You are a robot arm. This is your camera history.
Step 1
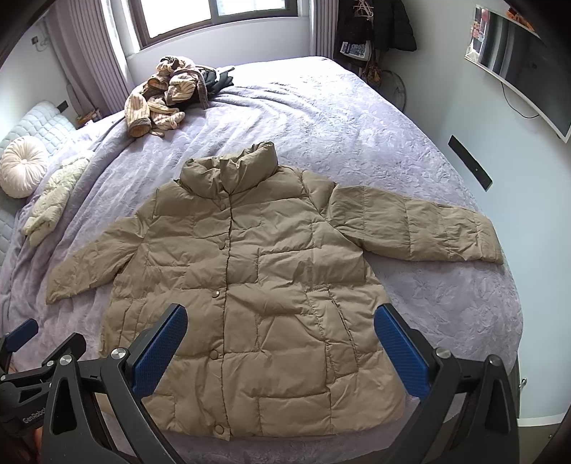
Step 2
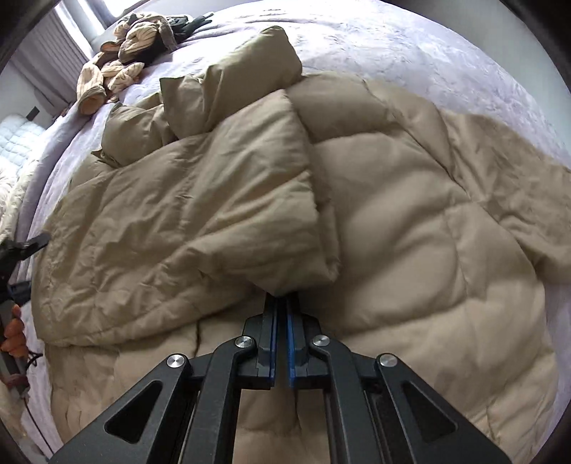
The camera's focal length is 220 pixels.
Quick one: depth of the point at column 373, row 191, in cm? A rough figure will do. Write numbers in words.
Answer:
Twelve centimetres.
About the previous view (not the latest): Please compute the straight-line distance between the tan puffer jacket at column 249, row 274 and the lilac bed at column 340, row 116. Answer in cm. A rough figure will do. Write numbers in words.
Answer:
Sixty-four centimetres.
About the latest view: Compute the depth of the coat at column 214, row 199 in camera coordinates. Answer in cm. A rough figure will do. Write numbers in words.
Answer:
Eleven centimetres.
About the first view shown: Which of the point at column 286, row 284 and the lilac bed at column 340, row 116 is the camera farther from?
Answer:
The lilac bed at column 340, row 116.
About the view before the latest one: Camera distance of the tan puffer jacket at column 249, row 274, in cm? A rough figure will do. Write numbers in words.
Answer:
Thirty-eight centimetres.
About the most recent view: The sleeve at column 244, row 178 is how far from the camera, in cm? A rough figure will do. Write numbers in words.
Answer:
Eleven centimetres.
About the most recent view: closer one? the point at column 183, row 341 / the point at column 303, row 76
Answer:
The point at column 183, row 341.
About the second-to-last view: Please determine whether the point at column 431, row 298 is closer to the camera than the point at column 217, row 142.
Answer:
Yes.
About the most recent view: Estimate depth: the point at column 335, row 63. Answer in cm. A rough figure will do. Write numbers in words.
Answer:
Twenty-one centimetres.
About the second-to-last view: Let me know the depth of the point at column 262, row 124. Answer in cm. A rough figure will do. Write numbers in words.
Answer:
Sixty-nine centimetres.
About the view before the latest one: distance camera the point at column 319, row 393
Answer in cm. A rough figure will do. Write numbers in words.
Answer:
Twenty-five centimetres.
